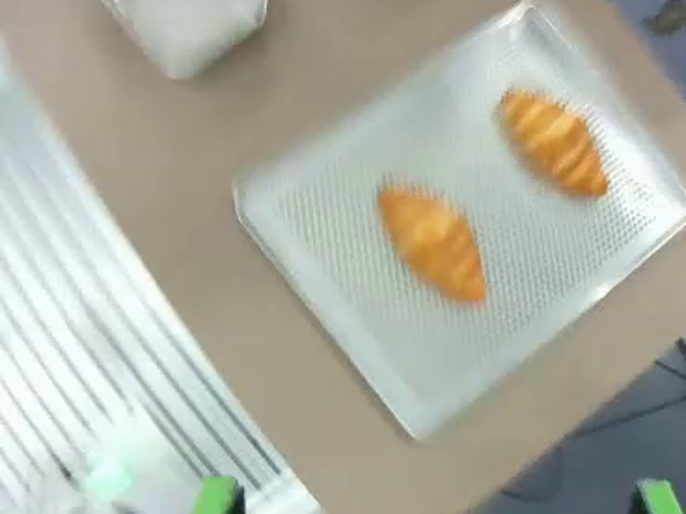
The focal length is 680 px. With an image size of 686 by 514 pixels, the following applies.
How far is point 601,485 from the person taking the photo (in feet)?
5.052

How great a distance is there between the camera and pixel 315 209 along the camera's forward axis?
66.1cm

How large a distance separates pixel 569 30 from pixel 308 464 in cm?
53.9

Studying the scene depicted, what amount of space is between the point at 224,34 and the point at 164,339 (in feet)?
1.163

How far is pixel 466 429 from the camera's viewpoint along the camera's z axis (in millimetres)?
648

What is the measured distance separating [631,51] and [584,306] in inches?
12.08

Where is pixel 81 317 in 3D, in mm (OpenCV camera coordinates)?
(-317, 68, 769)

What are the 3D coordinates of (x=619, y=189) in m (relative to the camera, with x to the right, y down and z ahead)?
(0.296, -0.077, 0.682)

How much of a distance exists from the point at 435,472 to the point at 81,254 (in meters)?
0.482

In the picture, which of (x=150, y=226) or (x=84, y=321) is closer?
(x=150, y=226)

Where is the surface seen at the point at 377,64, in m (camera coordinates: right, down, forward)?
(0.032, -0.201, 0.684)

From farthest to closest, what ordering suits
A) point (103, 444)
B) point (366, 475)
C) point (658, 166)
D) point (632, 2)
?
point (632, 2)
point (103, 444)
point (658, 166)
point (366, 475)

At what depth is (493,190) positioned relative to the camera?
673 mm

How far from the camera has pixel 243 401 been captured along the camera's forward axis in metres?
0.636

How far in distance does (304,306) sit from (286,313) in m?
0.019

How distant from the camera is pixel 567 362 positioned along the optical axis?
66.0 centimetres

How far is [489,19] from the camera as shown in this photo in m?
0.698

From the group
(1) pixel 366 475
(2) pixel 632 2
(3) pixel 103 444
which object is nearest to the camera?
(1) pixel 366 475

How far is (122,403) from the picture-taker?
0.761 m

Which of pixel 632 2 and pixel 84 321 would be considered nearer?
pixel 84 321

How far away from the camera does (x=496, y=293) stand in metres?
0.661

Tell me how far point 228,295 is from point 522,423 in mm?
321

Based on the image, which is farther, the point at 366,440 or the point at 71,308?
the point at 71,308
